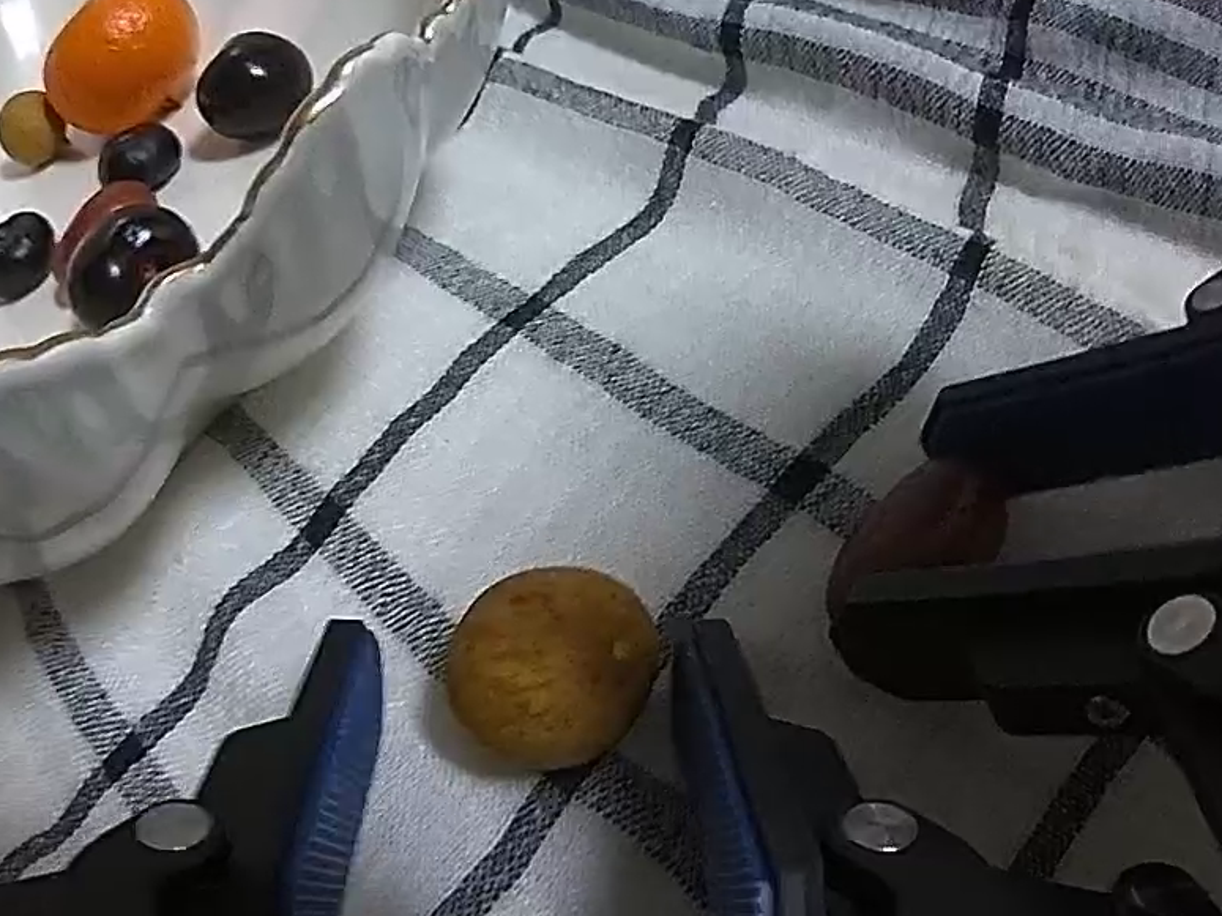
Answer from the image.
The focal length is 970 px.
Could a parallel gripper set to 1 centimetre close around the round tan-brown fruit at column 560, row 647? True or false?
false
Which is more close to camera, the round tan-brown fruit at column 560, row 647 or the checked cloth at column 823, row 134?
the round tan-brown fruit
